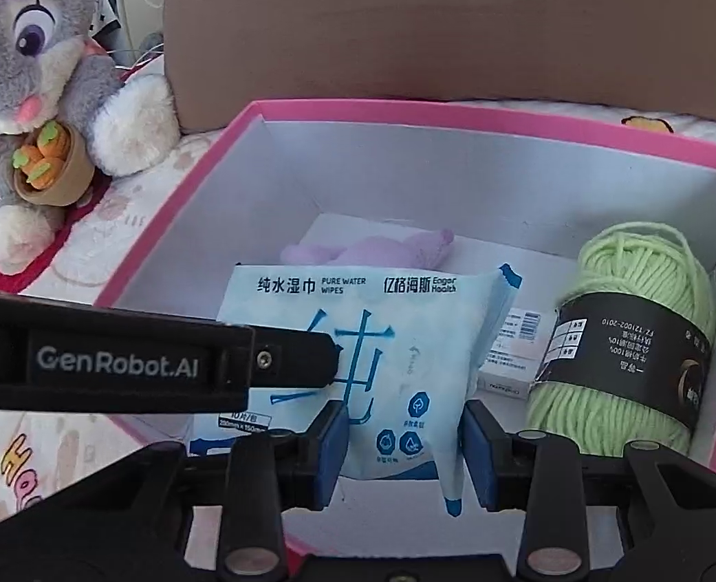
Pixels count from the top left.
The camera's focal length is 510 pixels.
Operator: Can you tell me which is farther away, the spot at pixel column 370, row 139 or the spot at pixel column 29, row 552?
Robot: The spot at pixel column 370, row 139
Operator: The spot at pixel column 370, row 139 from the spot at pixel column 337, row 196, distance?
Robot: 2.8 inches
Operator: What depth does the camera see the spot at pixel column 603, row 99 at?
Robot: 12.6 inches
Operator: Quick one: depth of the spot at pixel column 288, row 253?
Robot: 12.7 inches
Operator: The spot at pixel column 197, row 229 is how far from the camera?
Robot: 11.5 inches
